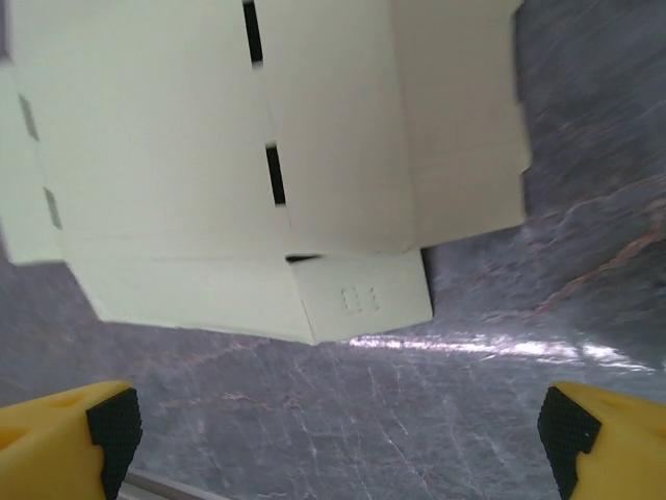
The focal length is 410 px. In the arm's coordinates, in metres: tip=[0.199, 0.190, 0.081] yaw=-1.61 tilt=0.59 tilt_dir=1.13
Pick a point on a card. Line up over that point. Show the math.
Card: pixel (209, 156)
Spot straight below the gripper: (430, 310)
Gap right in the image ≈ -0.076 m
Gap up in the image ≈ 0.053 m
Image right, in the arm's axes = (cos(yaw), sin(yaw)) = (cos(-1.61), sin(-1.61)) = (-0.039, -0.999)
Image up, in the arm's axes = (-sin(yaw), cos(yaw)) = (0.999, -0.039)
Move = gap right × image right + gap up × image up = -0.076 × (-0.039, -0.999) + 0.053 × (0.999, -0.039) = (0.056, 0.074) m
Target = tip + move = (0.199, 0.190) + (0.056, 0.074) = (0.255, 0.264) m
Length of the move = √(0.056² + 0.074²) = 0.093 m
Lined up already (within 0.02 m)? 0.093 ≥ 0.02, so no
